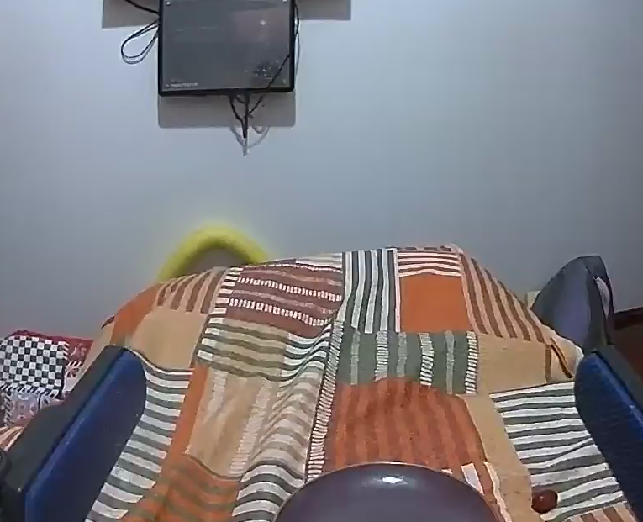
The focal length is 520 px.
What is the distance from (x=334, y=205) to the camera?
1638 mm

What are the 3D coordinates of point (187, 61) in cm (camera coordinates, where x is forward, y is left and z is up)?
(136.2, 39.2, 55.7)

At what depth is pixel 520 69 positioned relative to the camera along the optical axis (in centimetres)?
158.4

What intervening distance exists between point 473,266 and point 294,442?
574mm

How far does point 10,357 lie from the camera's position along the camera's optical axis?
0.917 m

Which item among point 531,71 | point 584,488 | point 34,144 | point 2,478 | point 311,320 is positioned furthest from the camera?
point 531,71

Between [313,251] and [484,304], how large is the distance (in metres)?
0.868

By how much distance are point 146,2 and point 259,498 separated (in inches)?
56.08

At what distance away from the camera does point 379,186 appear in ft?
5.376

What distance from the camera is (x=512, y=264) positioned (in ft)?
5.910

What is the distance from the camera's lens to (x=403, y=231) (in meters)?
1.697

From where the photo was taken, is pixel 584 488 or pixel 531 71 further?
pixel 531 71

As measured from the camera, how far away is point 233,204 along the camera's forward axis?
1590mm

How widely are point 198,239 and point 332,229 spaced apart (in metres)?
0.426

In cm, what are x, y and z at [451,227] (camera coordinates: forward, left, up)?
(171.9, -44.2, 11.1)

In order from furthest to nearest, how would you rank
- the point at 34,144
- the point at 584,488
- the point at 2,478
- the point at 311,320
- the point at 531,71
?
1. the point at 531,71
2. the point at 34,144
3. the point at 311,320
4. the point at 584,488
5. the point at 2,478

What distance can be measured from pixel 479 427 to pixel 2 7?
5.635 ft

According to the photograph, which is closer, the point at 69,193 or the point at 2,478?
the point at 2,478

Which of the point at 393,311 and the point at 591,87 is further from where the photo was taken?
the point at 591,87

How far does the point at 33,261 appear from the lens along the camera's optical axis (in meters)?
1.541

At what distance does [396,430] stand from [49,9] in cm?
153.6

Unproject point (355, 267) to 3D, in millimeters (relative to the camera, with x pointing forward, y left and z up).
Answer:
(953, -62, -12)

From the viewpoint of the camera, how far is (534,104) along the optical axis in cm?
163.0
